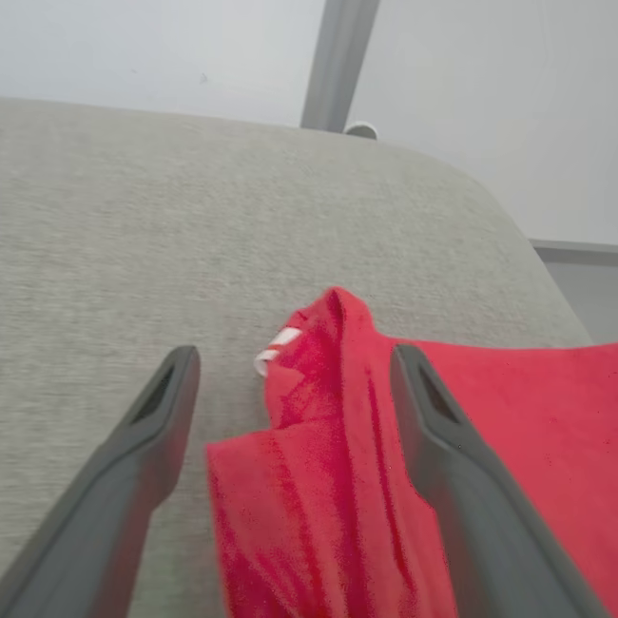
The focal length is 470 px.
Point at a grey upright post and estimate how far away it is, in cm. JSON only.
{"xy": [345, 31], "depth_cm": 44.5}
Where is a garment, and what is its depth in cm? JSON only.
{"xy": [578, 469], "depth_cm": 16.2}
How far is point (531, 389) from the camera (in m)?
0.178
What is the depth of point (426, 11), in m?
0.512
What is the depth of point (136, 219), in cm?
23.0
